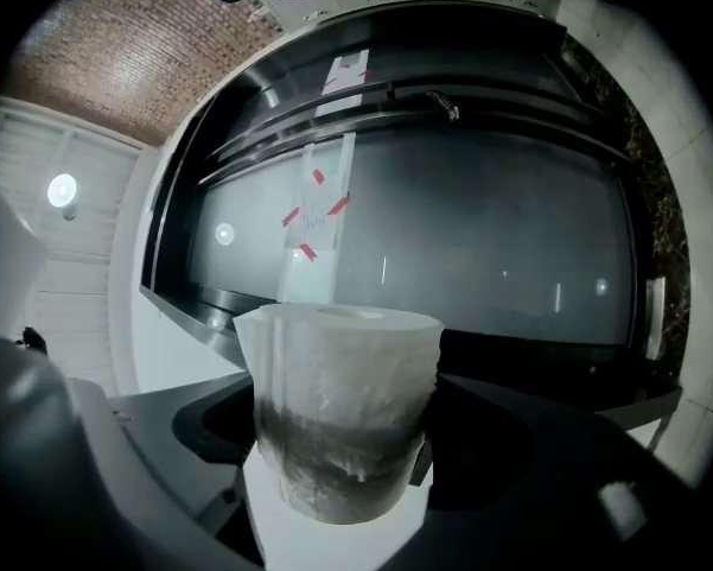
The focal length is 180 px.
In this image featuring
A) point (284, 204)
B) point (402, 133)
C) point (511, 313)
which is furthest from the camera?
point (284, 204)

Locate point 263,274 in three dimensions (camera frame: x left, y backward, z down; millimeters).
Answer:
(395, -710, -47)

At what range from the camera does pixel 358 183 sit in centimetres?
58.8

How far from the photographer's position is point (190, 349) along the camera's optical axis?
62.6cm

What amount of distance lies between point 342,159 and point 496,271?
2.161 ft

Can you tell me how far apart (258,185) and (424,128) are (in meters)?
0.802

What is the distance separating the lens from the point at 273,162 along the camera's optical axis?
759 millimetres

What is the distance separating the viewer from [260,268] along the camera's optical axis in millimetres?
721

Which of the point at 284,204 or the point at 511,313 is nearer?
the point at 511,313

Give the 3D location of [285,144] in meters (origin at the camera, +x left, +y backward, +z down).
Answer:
(0.320, -0.666, -0.653)

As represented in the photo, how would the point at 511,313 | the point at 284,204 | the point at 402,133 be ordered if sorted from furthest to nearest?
the point at 284,204 → the point at 402,133 → the point at 511,313

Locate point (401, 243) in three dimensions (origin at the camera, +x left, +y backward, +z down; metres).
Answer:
(-0.136, -0.526, -0.125)

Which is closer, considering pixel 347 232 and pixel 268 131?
pixel 347 232

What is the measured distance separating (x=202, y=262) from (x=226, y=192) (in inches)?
18.67

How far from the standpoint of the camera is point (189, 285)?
956 mm

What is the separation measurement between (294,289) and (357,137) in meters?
0.655

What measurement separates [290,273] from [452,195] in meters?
0.621

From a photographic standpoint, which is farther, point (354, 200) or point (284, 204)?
point (284, 204)

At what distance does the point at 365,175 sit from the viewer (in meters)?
0.580

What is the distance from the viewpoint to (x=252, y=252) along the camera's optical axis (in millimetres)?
750

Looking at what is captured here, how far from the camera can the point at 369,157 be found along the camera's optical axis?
58.0cm

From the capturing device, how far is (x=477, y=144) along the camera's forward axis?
45.0 cm

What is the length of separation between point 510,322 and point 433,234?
33.4cm
